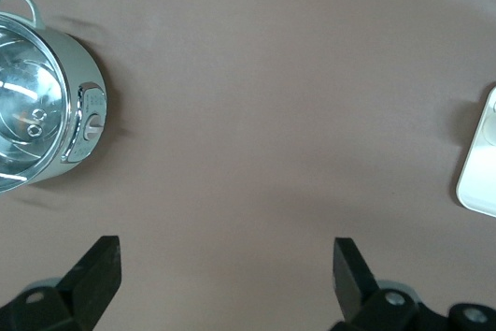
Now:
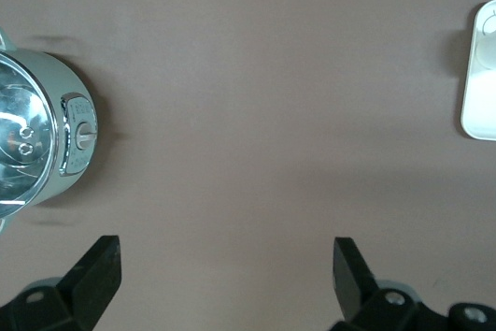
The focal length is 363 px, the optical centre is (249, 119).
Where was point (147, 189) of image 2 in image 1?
[140, 190]
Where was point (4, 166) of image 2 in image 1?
[5, 141]
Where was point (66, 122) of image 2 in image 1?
[79, 110]
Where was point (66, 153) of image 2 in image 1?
[72, 141]
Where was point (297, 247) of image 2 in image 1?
[275, 277]
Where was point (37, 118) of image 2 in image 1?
[47, 97]
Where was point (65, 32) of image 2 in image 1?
[94, 19]
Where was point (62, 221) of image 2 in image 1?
[47, 203]
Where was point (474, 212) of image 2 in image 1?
[451, 278]
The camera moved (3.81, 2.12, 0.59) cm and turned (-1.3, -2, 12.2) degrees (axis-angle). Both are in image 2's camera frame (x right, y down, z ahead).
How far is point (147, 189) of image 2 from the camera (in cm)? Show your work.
In image 1: (140, 190)
Lens distortion: small
With the camera's turn undone = (140, 190) rotated by (1.3, 2, -12.2) degrees = (170, 201)
Shift in x = 170 - 147 = 23 px
Pixels from centre = 170 - 249 = -79 px
Depth = (focal length * move right - pixels from centre * move ahead) / shift = (363 * 3.81 - (-79) * 0.59) / 23 = (1383.03 - (-46.61)) / 23 = 1429.64 / 23 = 62.2 cm
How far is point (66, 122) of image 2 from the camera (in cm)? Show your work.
In image 1: (79, 110)
Lens distortion: small
With the camera's turn undone = (79, 110) rotated by (1.3, 2, -12.2) degrees = (95, 136)
Shift in x = 95 - 66 = 29 px
Pixels from centre = 95 - 249 = -154 px
Depth = (focal length * move right - pixels from centre * move ahead) / shift = (363 * 3.81 - (-154) * 0.59) / 29 = (1383.03 - (-90.86)) / 29 = 1473.89 / 29 = 50.8 cm
